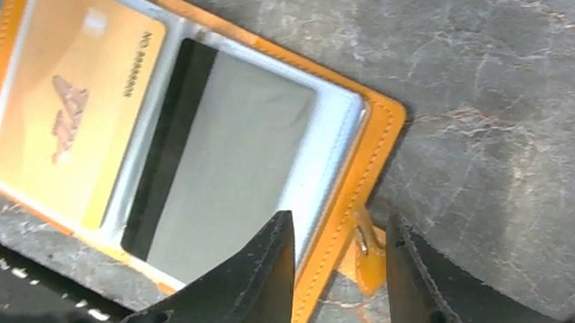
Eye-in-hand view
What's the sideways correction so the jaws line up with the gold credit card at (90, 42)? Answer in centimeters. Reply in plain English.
I need to move sideways to line up with the gold credit card at (90, 42), and the move is 9.2 centimeters to the left.
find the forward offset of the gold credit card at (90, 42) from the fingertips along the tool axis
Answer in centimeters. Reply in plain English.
Measured along the approach axis, the fingertips are short of the gold credit card at (90, 42) by 7.2 centimeters.
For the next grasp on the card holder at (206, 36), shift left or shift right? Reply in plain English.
To reach the card holder at (206, 36), the hand has to go left.
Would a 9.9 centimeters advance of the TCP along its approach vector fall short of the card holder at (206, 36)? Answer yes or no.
No
